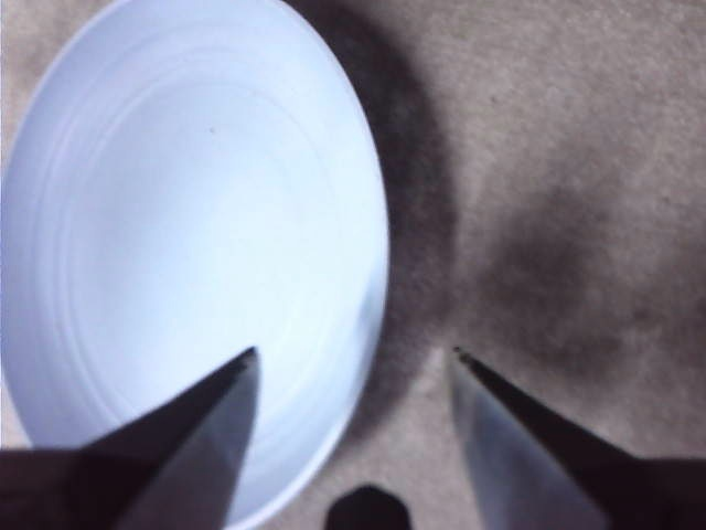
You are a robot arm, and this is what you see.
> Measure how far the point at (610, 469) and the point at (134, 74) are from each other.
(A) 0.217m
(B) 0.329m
(A)
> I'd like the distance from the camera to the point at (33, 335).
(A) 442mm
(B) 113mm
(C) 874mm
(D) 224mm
(D)
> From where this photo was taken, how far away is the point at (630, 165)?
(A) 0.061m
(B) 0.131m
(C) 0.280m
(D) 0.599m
(B)
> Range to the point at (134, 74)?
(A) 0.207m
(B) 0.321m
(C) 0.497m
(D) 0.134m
(A)
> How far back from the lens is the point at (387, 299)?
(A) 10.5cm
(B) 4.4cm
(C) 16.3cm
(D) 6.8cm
(C)
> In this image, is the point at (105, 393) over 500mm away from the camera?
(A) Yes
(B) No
(B)
